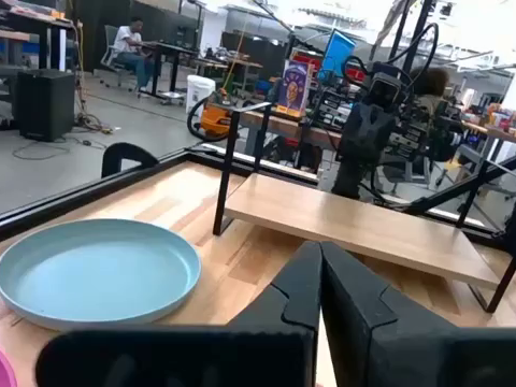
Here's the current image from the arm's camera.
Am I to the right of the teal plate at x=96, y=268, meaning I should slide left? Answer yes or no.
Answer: Yes.
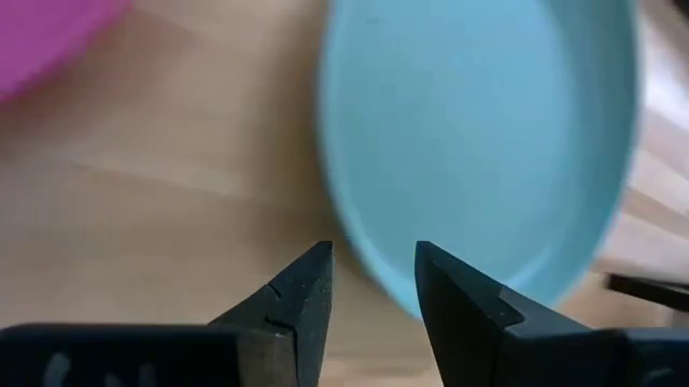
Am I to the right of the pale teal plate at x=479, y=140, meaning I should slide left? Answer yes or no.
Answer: No.
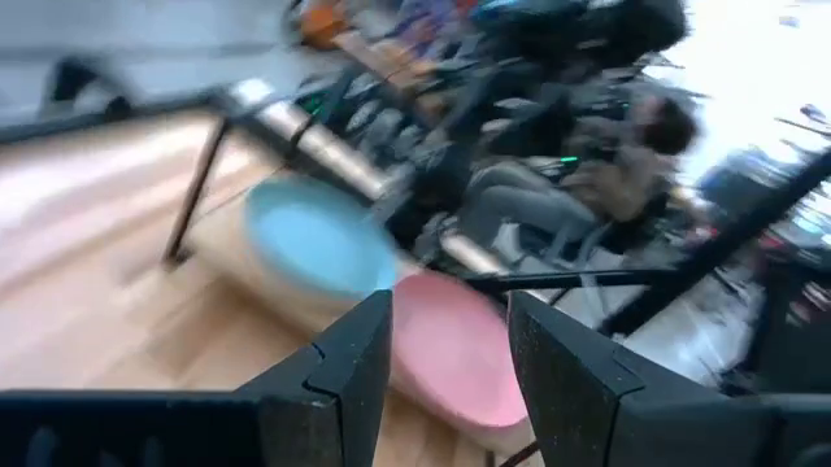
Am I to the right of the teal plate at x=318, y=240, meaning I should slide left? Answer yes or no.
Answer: Yes.
